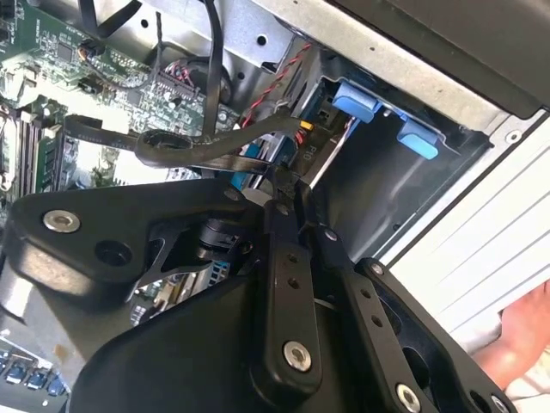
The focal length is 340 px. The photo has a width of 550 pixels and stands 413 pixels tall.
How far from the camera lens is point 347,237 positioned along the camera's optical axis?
0.211 meters

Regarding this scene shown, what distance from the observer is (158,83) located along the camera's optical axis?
0.885 ft

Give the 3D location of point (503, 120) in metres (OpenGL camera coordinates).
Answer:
(0.080, 0.030, -0.118)

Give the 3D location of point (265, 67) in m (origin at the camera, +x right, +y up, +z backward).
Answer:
(-0.005, 0.074, -0.182)

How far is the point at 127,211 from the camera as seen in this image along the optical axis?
0.274 feet

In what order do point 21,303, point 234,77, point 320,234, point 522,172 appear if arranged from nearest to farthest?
point 21,303 < point 320,234 < point 234,77 < point 522,172

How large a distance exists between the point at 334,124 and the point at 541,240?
336 millimetres

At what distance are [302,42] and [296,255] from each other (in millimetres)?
128

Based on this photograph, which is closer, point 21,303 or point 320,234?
point 21,303

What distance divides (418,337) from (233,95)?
0.782 feet

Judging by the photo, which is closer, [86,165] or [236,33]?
[236,33]

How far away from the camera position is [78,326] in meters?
0.064

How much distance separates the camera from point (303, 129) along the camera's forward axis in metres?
0.144

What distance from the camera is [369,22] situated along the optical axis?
0.104m

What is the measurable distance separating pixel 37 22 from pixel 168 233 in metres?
0.264

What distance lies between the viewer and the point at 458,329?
0.445 metres

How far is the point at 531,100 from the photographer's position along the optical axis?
0.368 ft

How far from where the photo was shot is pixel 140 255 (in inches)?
2.91

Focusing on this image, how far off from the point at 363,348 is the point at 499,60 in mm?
98

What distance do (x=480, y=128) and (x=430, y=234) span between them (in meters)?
0.262

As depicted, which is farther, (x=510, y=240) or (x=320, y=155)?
(x=510, y=240)

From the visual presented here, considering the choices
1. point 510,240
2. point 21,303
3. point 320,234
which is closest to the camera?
point 21,303

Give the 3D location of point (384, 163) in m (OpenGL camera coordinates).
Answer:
(0.068, 0.026, -0.209)
